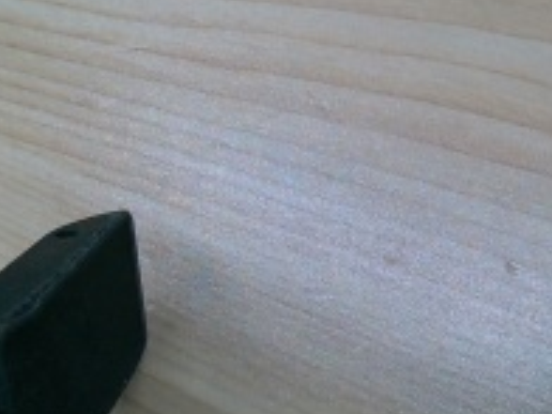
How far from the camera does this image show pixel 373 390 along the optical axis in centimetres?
9.4

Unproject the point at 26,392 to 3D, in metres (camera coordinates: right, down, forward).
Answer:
(-0.025, 0.019, 0.065)

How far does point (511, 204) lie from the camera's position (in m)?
0.107

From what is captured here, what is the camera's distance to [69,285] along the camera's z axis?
74 millimetres

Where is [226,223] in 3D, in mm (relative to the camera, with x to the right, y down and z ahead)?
(-8, 3, 111)

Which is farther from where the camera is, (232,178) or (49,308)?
(232,178)

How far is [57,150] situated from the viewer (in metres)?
0.122

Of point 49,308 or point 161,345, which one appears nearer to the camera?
point 49,308

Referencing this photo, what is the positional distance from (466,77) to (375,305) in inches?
2.06

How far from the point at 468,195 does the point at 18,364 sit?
7.7 cm

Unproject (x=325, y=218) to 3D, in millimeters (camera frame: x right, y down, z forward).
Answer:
(9, 2, 109)

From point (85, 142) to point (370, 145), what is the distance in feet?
0.178

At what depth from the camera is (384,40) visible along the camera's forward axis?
128 mm

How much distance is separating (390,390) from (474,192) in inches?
1.54

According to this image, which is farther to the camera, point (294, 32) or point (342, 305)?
point (294, 32)

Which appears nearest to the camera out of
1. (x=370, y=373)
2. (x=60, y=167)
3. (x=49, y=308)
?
(x=49, y=308)

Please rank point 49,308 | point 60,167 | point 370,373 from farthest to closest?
1. point 60,167
2. point 370,373
3. point 49,308

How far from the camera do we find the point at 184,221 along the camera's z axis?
0.367ft

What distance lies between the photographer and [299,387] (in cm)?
9.6

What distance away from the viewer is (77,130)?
0.124m

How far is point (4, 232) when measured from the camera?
115 millimetres

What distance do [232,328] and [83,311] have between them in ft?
0.102
